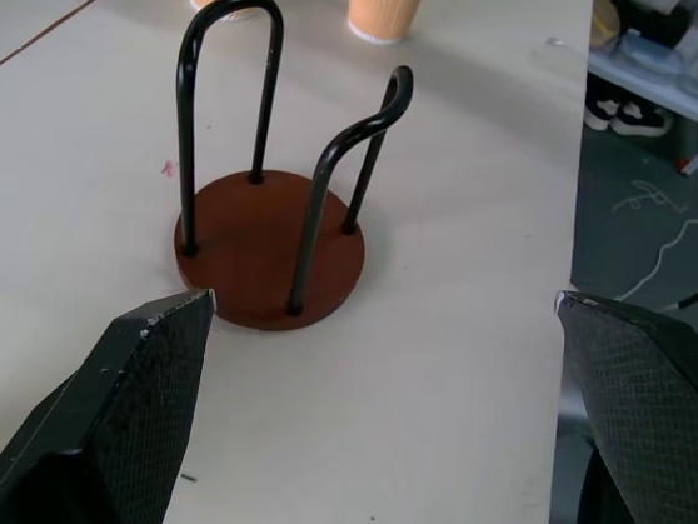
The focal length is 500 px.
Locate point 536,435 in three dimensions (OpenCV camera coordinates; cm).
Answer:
(9.5, 8.8, 24.9)

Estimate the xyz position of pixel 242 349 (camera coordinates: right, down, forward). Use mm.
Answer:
(-52, 43, 240)

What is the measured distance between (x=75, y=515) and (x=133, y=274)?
0.21 meters

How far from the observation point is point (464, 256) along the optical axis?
305 millimetres

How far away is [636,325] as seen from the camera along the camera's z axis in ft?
0.26

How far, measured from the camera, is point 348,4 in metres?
0.44

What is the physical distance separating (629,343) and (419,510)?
16.9 cm

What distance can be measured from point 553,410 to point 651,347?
20.7 cm

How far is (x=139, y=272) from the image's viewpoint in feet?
0.82

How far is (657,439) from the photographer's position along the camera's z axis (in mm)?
71

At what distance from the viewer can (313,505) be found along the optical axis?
0.682 ft

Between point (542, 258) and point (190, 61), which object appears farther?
point (542, 258)

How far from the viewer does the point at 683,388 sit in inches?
2.62

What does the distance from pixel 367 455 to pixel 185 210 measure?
14.0cm

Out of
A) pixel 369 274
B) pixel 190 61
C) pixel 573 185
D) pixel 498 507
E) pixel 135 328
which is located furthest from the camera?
pixel 573 185

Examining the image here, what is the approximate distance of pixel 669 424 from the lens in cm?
6.9

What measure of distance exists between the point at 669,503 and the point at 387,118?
13.9cm

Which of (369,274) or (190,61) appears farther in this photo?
(369,274)

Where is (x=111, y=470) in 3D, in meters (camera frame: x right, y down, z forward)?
(-0.030, 0.026, 0.060)

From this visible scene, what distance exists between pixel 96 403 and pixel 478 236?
28.3 centimetres

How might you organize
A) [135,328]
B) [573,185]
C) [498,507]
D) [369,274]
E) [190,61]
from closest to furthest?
[135,328] → [190,61] → [498,507] → [369,274] → [573,185]

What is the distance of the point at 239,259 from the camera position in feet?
0.85

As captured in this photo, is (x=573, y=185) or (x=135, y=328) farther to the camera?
(x=573, y=185)
